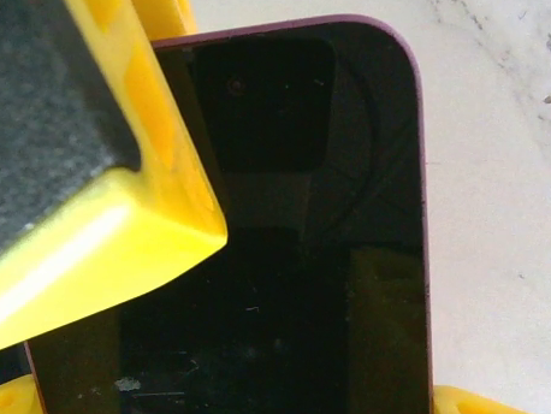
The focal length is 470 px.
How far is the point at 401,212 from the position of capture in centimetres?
8.2

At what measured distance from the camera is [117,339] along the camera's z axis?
0.275 feet

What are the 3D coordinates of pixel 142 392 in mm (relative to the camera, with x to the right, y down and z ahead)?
(-25, 35, 86)

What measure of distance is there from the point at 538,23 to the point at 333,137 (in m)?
0.089

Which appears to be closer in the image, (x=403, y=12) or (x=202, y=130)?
(x=202, y=130)

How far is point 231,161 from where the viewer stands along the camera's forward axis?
0.263ft

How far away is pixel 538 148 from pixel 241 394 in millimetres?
108

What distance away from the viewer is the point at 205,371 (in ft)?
0.285

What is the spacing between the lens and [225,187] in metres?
0.081

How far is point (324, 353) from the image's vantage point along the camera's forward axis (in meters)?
0.087

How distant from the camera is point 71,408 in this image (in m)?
0.083

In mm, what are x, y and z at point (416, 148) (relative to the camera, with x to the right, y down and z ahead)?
(23, -9, 79)

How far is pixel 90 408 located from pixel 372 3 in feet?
0.384

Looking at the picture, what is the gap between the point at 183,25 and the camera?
8.3cm

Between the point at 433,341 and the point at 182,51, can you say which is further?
the point at 433,341

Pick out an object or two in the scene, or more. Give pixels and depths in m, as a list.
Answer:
- phone [309, 177]: 0.082 m

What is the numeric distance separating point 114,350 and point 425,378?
2.20 inches
